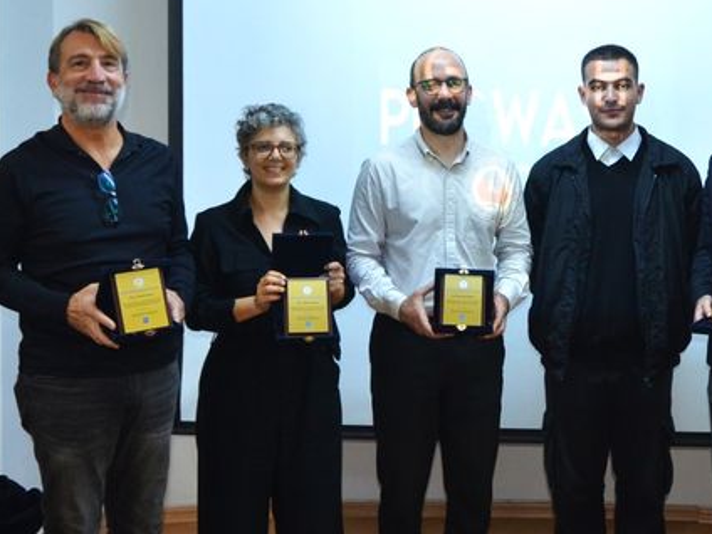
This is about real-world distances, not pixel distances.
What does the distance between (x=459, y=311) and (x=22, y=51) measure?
2321mm

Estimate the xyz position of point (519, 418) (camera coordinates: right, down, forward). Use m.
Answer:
(0.71, 0.66, 4.28)

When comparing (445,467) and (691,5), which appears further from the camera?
(691,5)

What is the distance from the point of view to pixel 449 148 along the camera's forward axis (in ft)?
10.4

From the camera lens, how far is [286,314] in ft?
8.98

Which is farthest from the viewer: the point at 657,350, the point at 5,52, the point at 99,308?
the point at 5,52

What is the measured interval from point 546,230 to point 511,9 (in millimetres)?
1362

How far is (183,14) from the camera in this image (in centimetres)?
427

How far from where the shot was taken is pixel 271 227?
9.54 ft

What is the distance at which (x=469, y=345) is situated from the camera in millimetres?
3030

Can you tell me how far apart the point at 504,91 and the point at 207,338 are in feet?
5.44

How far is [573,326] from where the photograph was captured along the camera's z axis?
309cm

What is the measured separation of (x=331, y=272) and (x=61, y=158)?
0.80 m

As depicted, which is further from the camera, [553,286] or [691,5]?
[691,5]

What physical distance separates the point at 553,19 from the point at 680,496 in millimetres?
2178

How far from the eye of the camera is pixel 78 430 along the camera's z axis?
2513 millimetres

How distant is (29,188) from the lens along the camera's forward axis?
2.53 meters

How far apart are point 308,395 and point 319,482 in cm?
26

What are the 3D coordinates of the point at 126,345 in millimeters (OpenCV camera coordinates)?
(-581, 198, 2578)

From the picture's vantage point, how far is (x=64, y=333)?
100 inches

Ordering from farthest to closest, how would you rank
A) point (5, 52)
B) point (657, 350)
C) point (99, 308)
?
point (5, 52) → point (657, 350) → point (99, 308)

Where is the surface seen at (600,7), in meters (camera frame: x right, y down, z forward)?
(1.02, -1.08, 4.10)

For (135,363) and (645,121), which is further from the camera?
(645,121)
